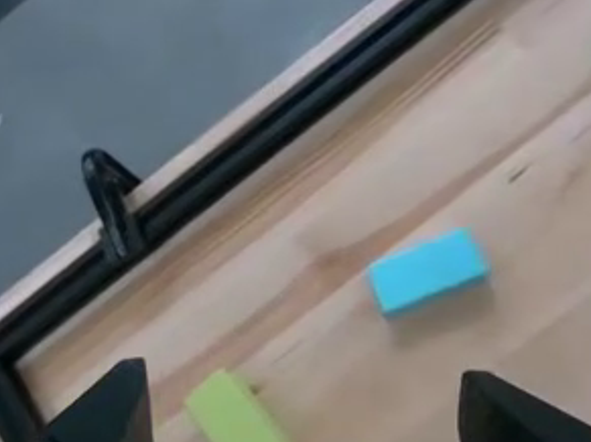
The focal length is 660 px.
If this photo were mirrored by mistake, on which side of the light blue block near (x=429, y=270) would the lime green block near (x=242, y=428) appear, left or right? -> right
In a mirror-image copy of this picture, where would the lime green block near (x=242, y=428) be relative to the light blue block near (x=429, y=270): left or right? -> right
